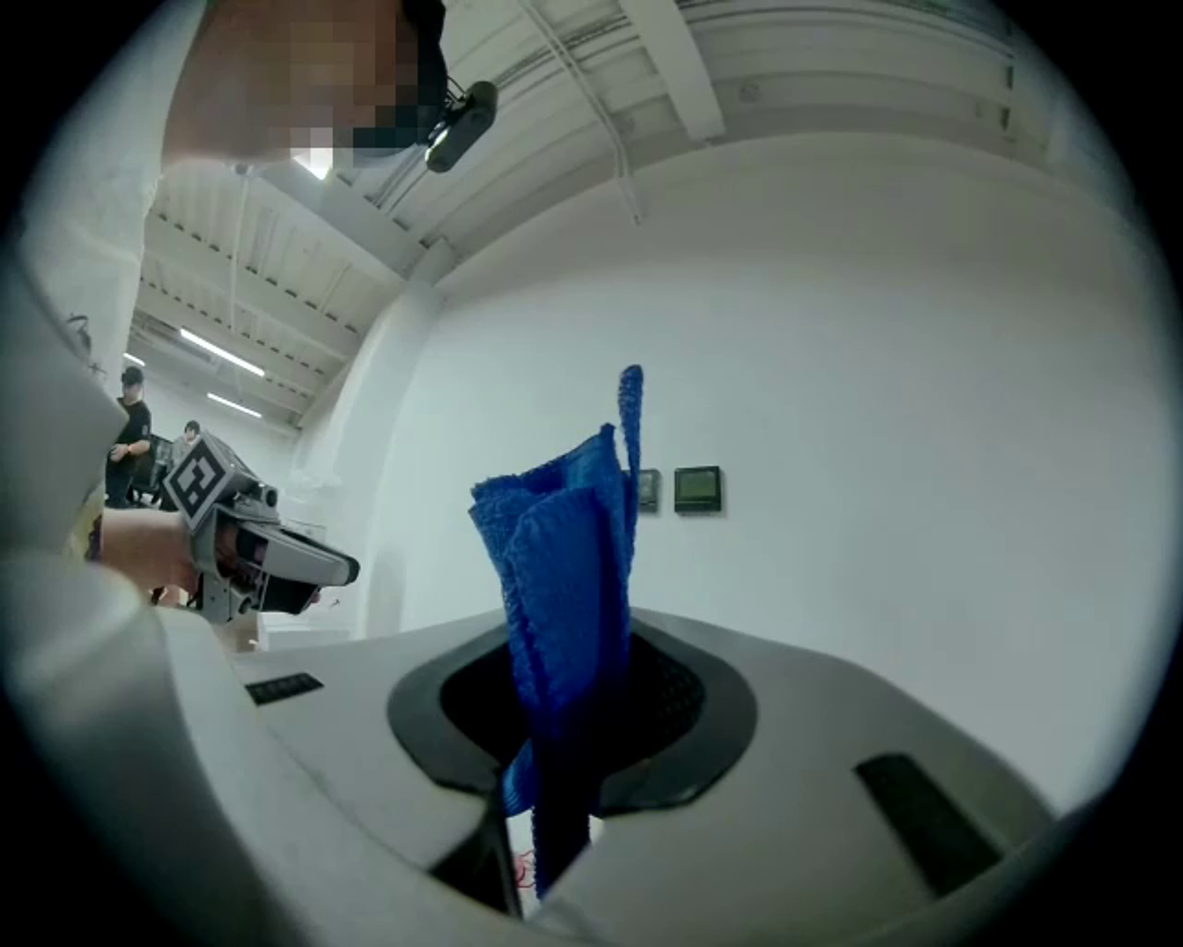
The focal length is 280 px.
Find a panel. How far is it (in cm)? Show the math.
Position in the image: (699, 487)
Edge pixels: (698, 467), (698, 513)
Size in pixels = 513 − 467 = 46 px
Real size ≈ 8.6 cm
Depth = focal length × real size / size in pixels = 280 × 8.6 / 46 = 52.3 cm
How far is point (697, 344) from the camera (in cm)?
59.1
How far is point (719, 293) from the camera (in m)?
0.60
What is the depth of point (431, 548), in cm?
84.5
